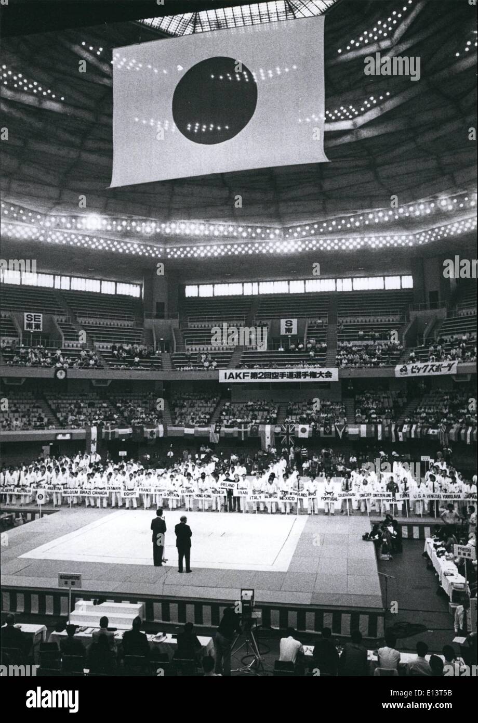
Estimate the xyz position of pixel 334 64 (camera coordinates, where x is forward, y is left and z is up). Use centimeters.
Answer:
(2194, -384, 1187)

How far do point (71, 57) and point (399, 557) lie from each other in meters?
21.4

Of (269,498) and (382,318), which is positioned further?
(382,318)

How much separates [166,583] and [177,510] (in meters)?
8.08

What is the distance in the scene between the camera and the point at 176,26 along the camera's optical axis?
76.0 feet

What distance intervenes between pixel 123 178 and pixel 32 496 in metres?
13.8

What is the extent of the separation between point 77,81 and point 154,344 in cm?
1537

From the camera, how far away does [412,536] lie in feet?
53.1

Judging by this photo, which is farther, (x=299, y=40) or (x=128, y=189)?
(x=128, y=189)

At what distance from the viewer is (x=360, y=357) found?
1144 inches

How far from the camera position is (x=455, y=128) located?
2286 centimetres

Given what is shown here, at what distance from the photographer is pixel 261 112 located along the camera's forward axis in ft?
35.0

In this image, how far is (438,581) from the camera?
40.2 feet

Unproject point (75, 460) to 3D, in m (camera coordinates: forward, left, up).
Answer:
(23.34, 6.96, -4.22)

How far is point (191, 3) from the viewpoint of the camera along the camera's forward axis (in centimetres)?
782

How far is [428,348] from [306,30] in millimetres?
20377

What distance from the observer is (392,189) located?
1085 inches

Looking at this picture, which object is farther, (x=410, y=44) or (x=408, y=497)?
(x=410, y=44)

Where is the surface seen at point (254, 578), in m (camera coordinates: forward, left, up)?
(11.70, -0.34, -4.62)

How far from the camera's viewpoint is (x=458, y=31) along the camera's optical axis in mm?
18984

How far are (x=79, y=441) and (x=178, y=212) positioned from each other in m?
13.7
